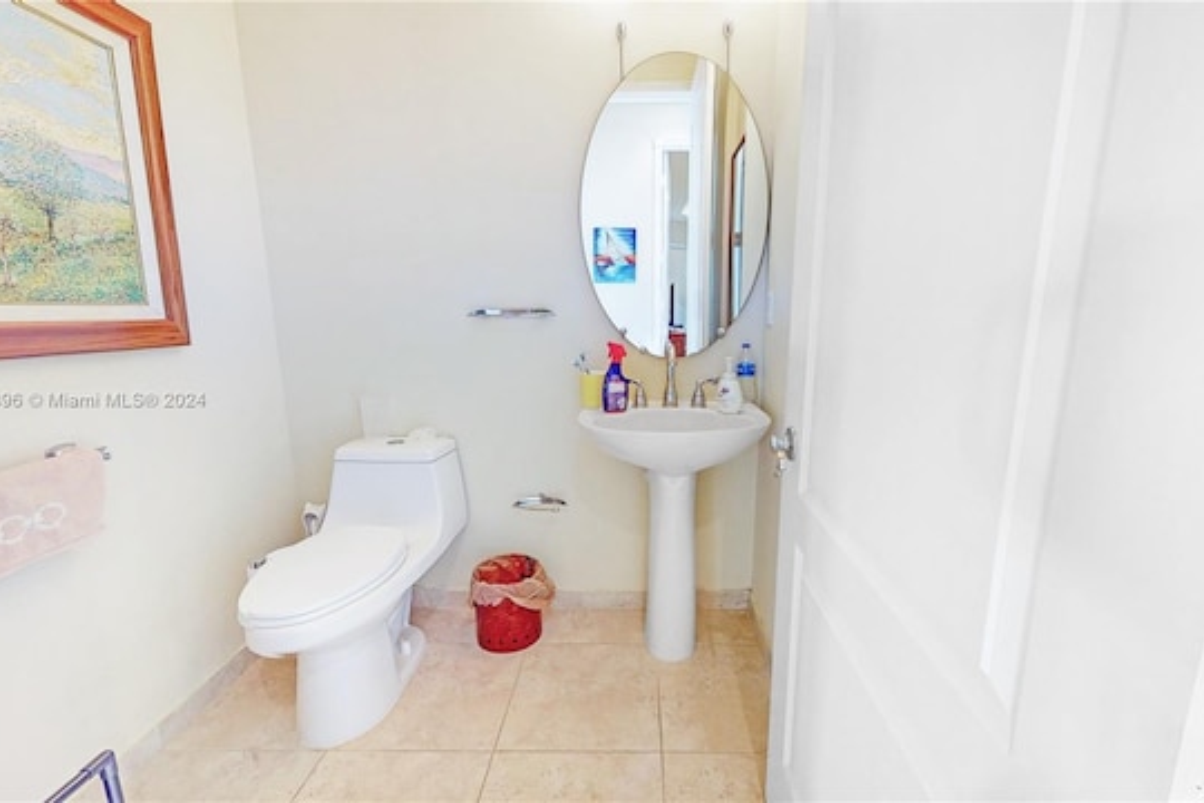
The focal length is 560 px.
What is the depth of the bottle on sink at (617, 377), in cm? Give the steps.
Edges: (618, 342), (614, 413)
Real span ≈ 21.9 cm
Span in the image = √((618 - 614)² + (413 - 342)²) = 71 px
Depth = focal length × real span / span in the image = 560 × 21.9 / 71 = 172.7 cm
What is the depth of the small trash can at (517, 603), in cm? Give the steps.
Edges: (511, 552), (511, 653)
Real span ≈ 32.7 cm
Span in the image = 653 - 552 = 101 px
Depth = focal length × real span / span in the image = 560 × 32.7 / 101 = 181.3 cm
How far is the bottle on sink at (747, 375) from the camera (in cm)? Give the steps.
Edges: (744, 341), (750, 402)
Real span ≈ 19.7 cm
Span in the image = √((750 - 744)² + (402 - 341)²) = 61 px
Depth = focal length × real span / span in the image = 560 × 19.7 / 61 = 180.9 cm
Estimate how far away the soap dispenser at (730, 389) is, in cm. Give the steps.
Edges: (726, 359), (738, 413)
Real span ≈ 17.0 cm
Span in the image = √((738 - 726)² + (413 - 359)²) = 55 px
Depth = focal length × real span / span in the image = 560 × 17.0 / 55 = 173.1 cm
